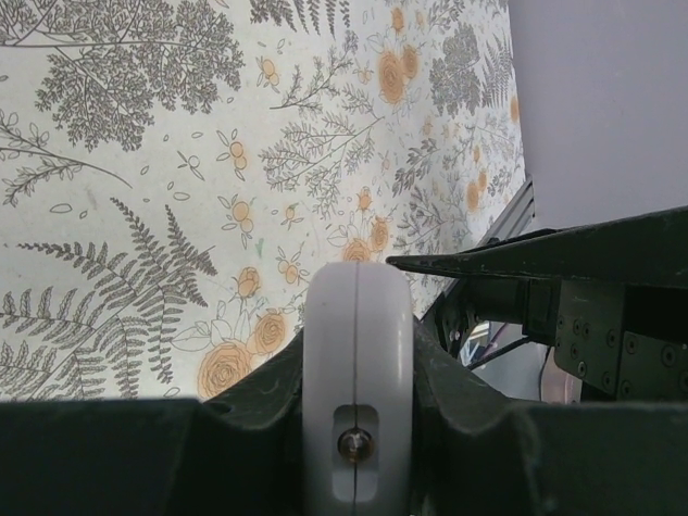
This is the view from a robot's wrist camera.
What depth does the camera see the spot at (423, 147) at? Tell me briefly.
Roughly 47.3cm from the viewpoint.
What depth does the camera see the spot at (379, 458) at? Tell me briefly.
Roughly 7.5cm from the viewpoint.
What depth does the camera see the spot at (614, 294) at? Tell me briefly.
Roughly 16.0cm from the viewpoint.
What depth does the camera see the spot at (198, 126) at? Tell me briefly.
Roughly 26.3cm from the viewpoint.
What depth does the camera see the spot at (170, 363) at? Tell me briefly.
Roughly 25.5cm from the viewpoint.
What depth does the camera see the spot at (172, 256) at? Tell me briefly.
Roughly 25.4cm from the viewpoint.
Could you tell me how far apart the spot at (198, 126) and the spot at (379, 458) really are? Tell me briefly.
It's about 23.2cm.
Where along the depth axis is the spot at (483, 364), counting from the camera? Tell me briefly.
61.4cm.
